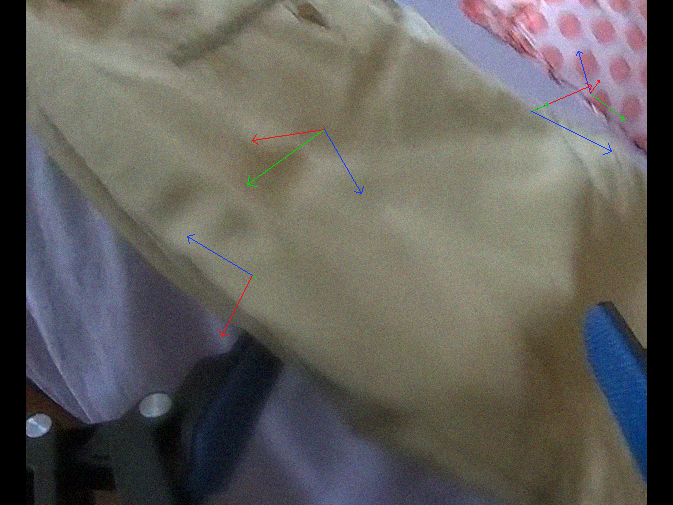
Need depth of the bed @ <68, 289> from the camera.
Roughly 16 centimetres
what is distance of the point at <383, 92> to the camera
Roughly 16 centimetres
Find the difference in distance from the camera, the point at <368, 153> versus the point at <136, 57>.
Roughly 3 centimetres
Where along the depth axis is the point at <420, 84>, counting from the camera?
Roughly 17 centimetres
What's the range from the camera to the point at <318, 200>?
Roughly 12 centimetres
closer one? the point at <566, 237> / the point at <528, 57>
The point at <566, 237>
